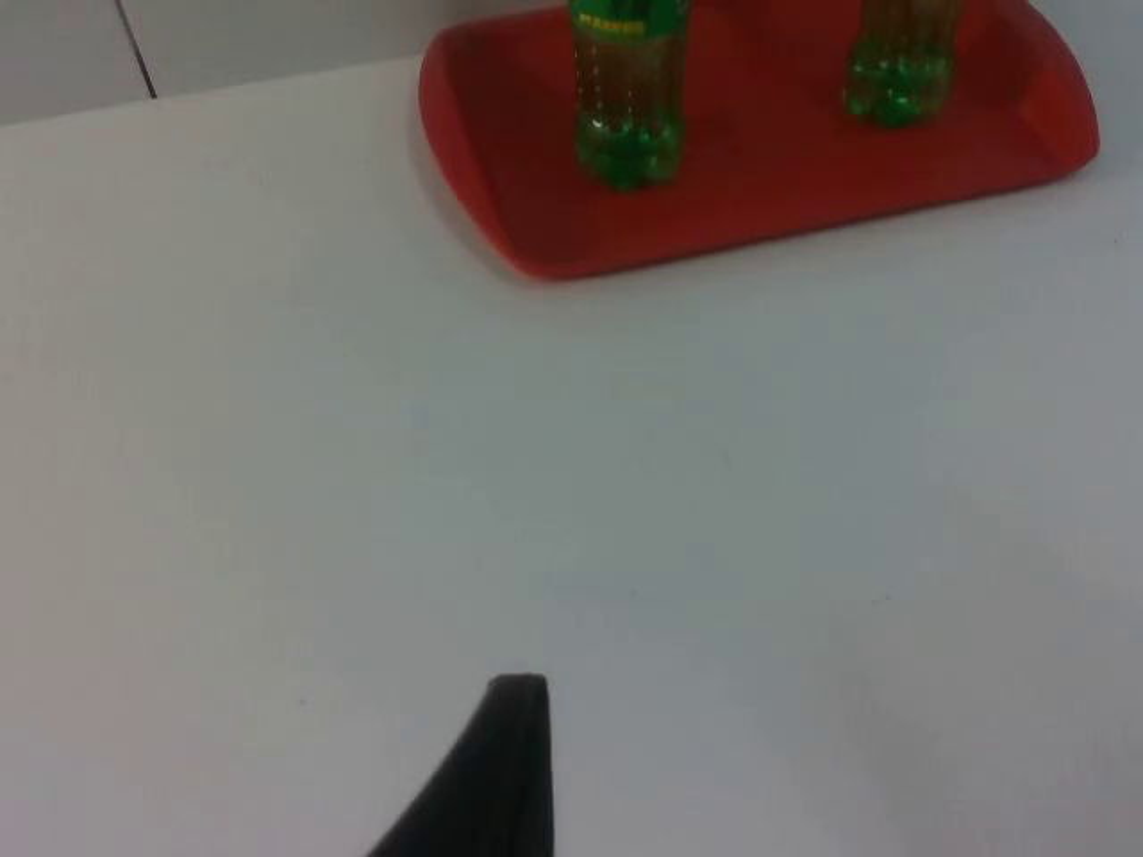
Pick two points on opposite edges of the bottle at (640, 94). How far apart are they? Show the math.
Actual span ≈ 5.6 cm
Edges: (577, 94), (681, 94)
Span in the image = 681 - 577 = 104 px
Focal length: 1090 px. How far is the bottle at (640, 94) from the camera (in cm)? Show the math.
Distance = focal length * actual span / span in the image = 1090 * 5.6 / 104 = 58.7 cm
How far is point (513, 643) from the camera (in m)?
0.447
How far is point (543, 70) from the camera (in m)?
0.688
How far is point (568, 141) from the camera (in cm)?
64.8
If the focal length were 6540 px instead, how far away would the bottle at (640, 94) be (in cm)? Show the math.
Distance = focal length * actual span / span in the image = 6540 * 5.6 / 104 = 352.2 cm
